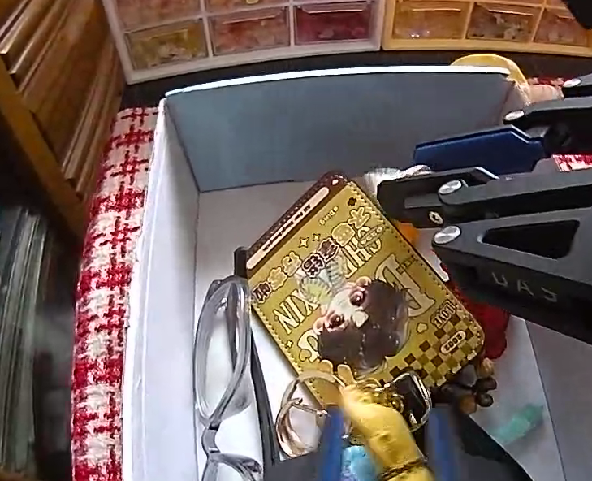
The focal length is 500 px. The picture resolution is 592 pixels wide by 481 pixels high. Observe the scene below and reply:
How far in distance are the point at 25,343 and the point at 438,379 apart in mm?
390

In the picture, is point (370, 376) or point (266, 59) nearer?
point (370, 376)

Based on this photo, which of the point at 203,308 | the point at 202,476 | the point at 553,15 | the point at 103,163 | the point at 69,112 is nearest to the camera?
the point at 202,476

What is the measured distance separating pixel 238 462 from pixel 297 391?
0.126 feet

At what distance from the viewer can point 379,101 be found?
0.220 metres

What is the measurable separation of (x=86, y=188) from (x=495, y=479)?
1.870 feet

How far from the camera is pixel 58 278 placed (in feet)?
1.637

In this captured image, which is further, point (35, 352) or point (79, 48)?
point (79, 48)

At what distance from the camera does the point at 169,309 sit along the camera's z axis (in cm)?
18.9

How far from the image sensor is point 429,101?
220 mm

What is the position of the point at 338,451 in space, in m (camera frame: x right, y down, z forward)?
(0.008, 0.044, 0.098)

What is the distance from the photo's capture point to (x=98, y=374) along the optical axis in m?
0.212

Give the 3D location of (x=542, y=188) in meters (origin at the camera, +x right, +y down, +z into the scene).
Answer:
(0.060, -0.014, 0.112)

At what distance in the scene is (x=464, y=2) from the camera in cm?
30.6

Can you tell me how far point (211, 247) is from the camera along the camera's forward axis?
0.243 metres

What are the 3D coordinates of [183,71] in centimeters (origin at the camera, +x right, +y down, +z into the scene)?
(-8.1, -11.8, 32.9)

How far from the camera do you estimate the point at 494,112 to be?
0.223 metres

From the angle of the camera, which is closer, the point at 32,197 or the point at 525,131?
the point at 525,131

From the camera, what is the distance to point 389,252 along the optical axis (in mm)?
195

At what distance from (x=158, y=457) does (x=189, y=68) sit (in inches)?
10.40

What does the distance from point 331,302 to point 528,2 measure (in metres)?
0.269

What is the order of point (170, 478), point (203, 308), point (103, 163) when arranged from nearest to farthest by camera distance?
1. point (170, 478)
2. point (203, 308)
3. point (103, 163)

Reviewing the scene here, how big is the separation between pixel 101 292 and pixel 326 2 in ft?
0.732
